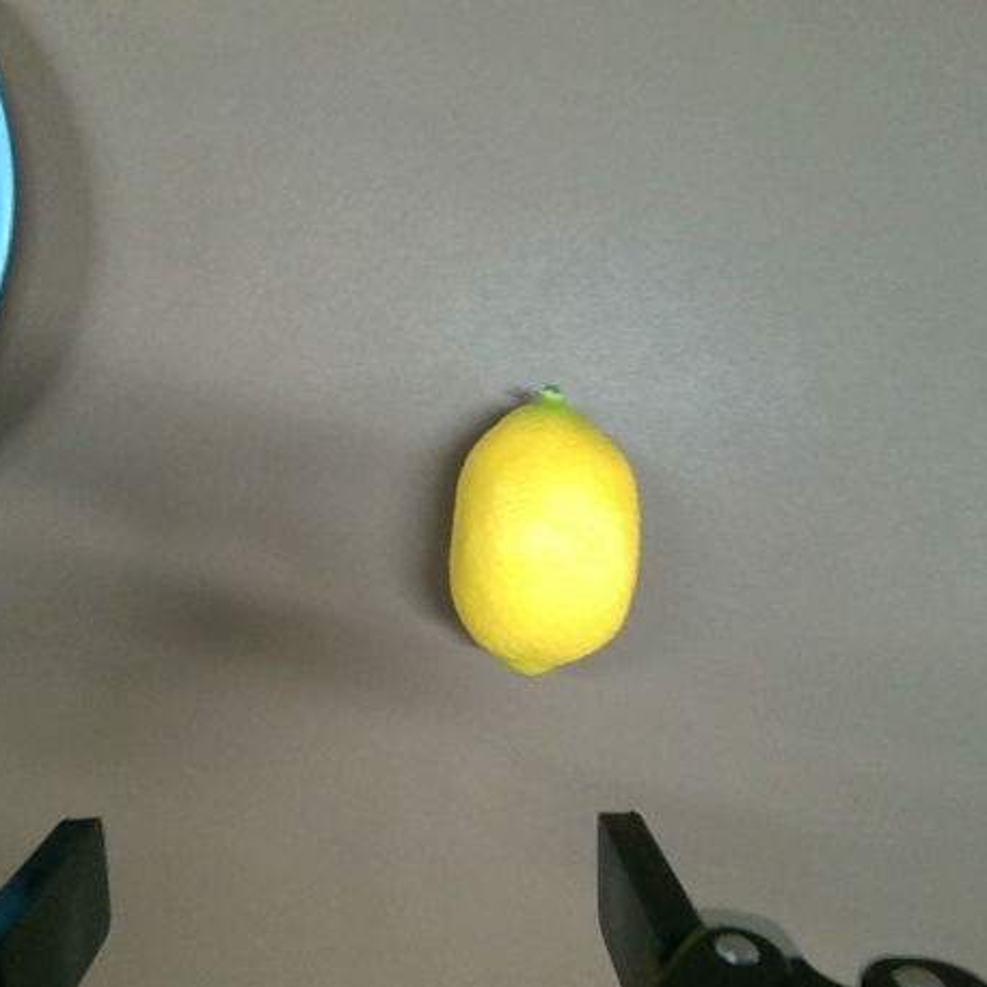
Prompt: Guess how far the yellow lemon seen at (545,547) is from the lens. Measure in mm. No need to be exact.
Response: around 246 millimeters

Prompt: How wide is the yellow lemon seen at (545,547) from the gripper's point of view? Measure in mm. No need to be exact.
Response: around 56 millimeters

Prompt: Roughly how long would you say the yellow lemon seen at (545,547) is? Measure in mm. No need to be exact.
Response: around 91 millimeters

